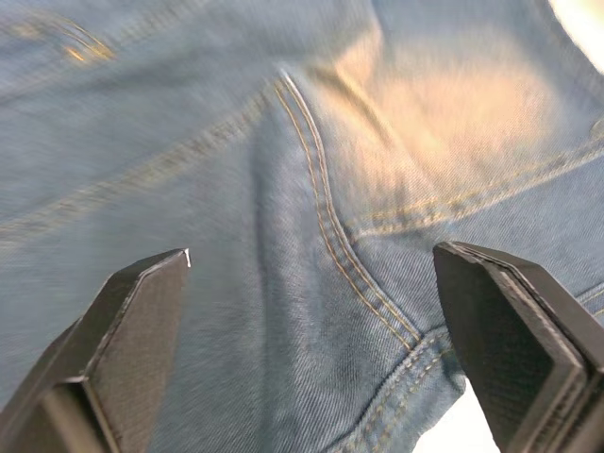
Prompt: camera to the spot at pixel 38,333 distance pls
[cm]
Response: 15.5 centimetres

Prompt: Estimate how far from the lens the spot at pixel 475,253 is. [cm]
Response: 8.8 centimetres

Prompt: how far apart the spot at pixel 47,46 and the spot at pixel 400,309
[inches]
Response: 9.3 inches

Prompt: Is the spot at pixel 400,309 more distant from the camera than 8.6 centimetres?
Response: yes

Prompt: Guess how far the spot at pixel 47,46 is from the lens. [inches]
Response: 8.2 inches

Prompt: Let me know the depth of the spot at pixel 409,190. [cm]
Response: 19.2 centimetres

